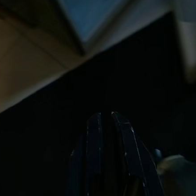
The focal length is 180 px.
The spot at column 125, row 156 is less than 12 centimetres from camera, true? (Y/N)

Y

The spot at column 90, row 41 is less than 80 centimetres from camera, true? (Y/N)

Y

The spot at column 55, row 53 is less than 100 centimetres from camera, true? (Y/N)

Y

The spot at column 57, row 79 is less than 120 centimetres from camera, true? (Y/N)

Y

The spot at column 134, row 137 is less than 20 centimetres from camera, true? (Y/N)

Y

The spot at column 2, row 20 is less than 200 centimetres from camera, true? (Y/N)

Y

